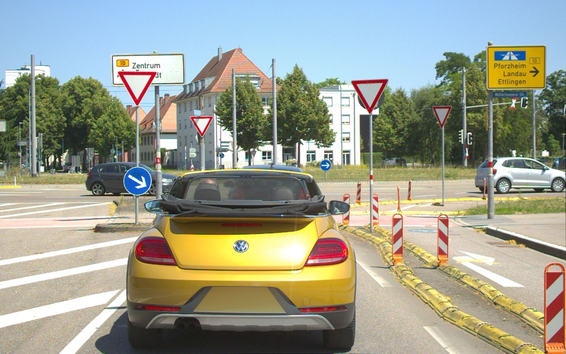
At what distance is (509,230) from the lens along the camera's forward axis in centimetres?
2096

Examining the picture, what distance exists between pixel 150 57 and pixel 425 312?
1645cm

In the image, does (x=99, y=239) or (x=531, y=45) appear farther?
(x=531, y=45)

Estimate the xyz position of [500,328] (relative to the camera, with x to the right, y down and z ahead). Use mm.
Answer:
(1974, 1385, 9108)

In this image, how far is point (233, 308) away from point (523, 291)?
5.83 metres

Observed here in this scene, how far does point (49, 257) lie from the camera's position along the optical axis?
16.1 metres

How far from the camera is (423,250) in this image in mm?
16631

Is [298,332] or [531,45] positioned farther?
[531,45]

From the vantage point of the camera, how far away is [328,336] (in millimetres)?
7211

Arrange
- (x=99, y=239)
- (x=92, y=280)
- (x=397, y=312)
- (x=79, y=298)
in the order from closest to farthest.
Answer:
1. (x=397, y=312)
2. (x=79, y=298)
3. (x=92, y=280)
4. (x=99, y=239)

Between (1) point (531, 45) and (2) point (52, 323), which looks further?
(1) point (531, 45)

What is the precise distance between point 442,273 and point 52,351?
724cm

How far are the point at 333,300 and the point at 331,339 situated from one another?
1.40 ft

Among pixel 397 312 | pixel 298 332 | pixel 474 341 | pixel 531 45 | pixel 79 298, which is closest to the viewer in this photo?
pixel 298 332

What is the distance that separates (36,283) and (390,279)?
452 cm

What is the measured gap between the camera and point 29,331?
8960 millimetres

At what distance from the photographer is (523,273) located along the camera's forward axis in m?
14.1

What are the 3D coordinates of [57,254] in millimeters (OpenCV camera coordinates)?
(-3670, 1325, 16586)

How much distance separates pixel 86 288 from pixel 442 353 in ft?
17.6

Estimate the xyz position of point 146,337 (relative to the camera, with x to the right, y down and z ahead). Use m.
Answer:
(-1.01, 1.23, 7.58)

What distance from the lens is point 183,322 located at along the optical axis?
712 cm

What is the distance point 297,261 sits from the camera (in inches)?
287

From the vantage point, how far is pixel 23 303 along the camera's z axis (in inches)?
426
